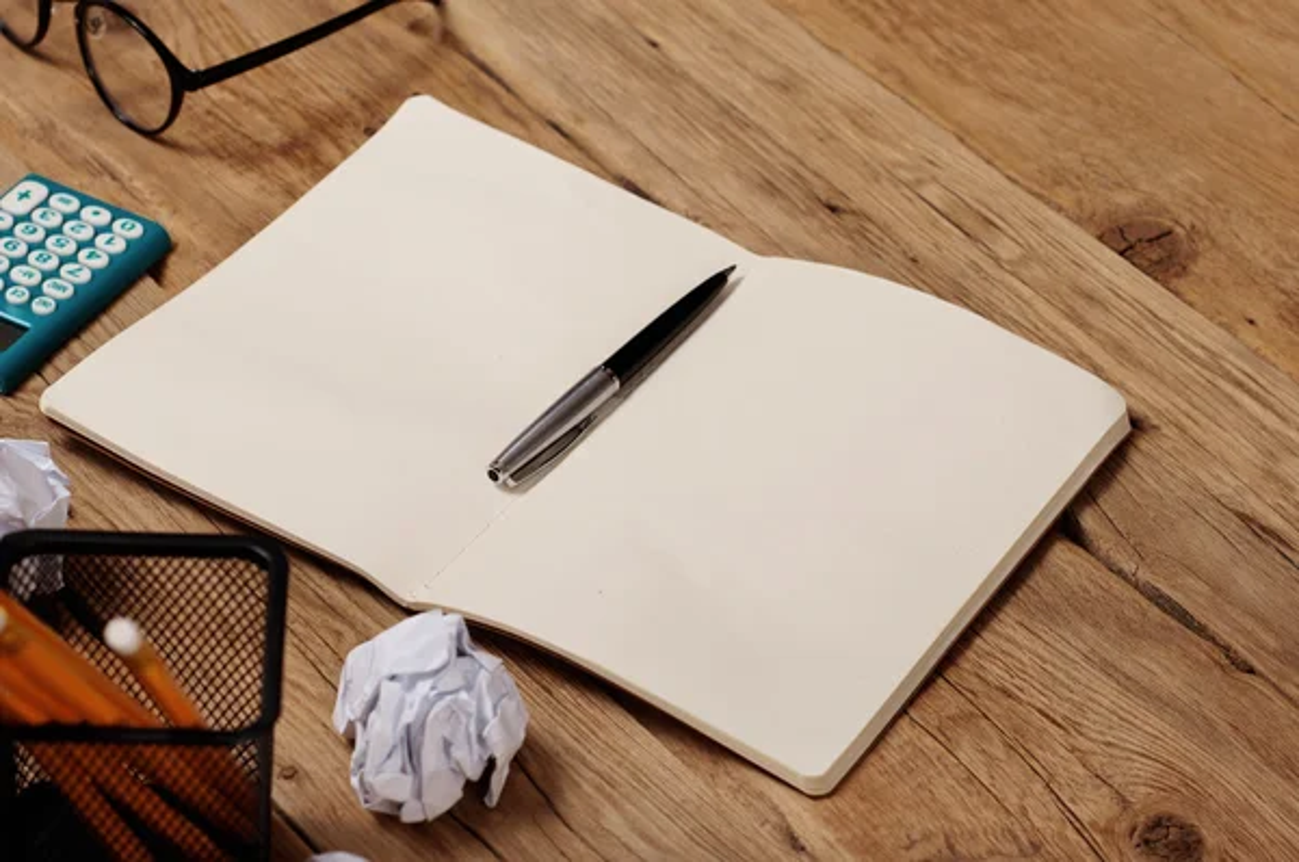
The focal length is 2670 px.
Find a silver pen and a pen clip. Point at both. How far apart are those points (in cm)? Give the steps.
Silver pen: pixel (598, 388), depth ≈ 86.9 cm
Pen clip: pixel (550, 453), depth ≈ 86.2 cm
Offset in the image plane ≈ 2.6 cm
Depth offset = 86.9 - 86.2 = 0.7 cm
Total distance = √(offset in the image plane² + depth offset²) = √(2.6² + 0.7²) = 2.7 cm
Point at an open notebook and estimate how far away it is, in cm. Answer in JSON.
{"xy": [674, 497], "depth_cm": 85.0}
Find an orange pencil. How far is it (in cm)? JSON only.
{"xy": [172, 700], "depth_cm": 72.6}
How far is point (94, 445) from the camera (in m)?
0.885
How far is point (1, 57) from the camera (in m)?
1.030
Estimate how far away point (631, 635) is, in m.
0.818
